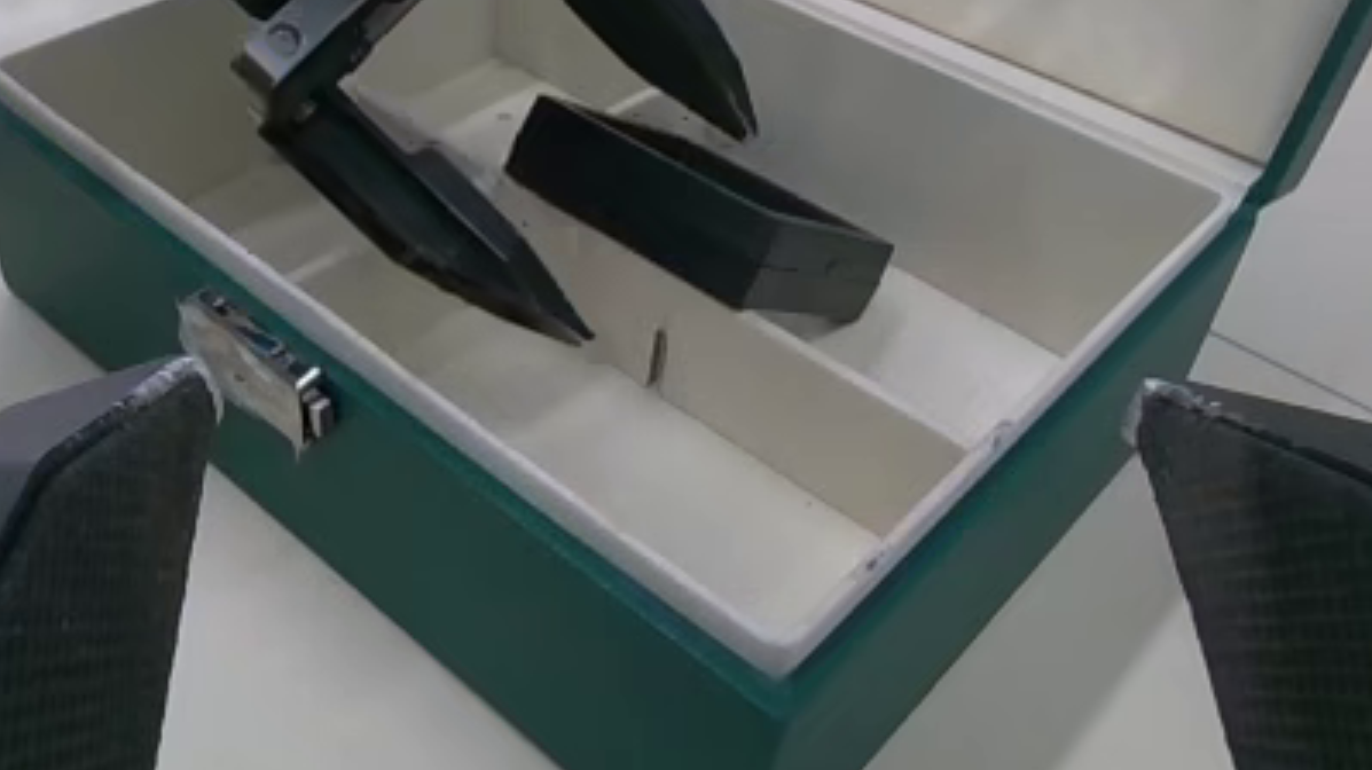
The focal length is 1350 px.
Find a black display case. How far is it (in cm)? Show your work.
Position in the image: (703, 211)
Opposite edges: (524, 126), (866, 304)
Size in the image = √((866 - 524)² + (304 - 126)²) = 386 px
True size ≈ 8.8 cm
Depth = focal length × true size / size in the image = 1350 × 8.8 / 386 = 30.8 cm
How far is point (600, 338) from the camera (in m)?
0.311
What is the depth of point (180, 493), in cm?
9.6
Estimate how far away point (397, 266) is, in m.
0.279
